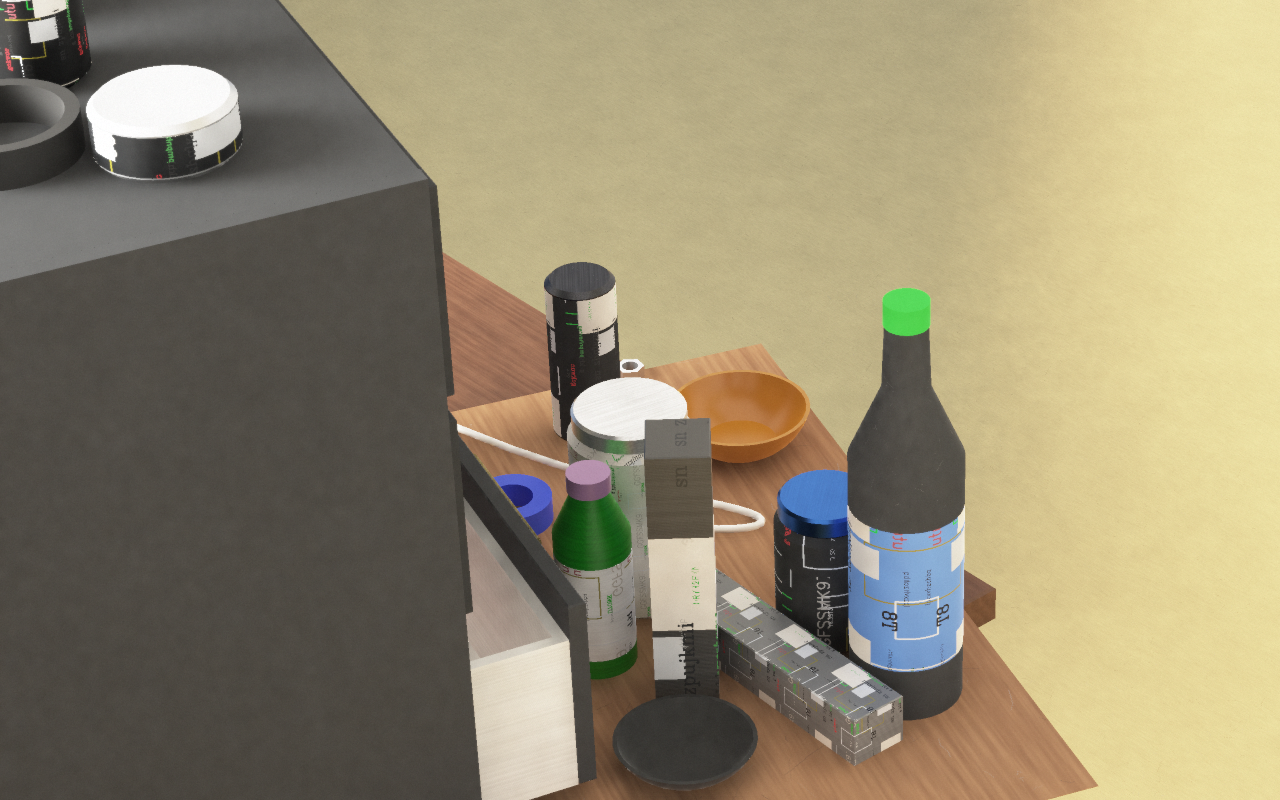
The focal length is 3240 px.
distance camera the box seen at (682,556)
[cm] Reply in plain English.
Seen from the camera, the box seen at (682,556) lies at a depth of 210 cm.
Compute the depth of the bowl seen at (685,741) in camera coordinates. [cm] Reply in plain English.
The bowl seen at (685,741) sits 214 cm from the camera.
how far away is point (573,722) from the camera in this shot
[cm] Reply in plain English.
The estimated depth of point (573,722) from the camera is 206 cm.
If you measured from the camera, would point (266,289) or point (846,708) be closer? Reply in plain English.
For point (266,289) versus point (846,708), closer to the camera is point (266,289).
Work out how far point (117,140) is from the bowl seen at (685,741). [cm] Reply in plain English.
The 3D distance between point (117,140) and the bowl seen at (685,741) comes to 60 cm.
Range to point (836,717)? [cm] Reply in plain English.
The camera depth at point (836,717) is 211 cm.
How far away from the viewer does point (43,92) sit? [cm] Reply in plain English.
The depth of point (43,92) is 186 cm.
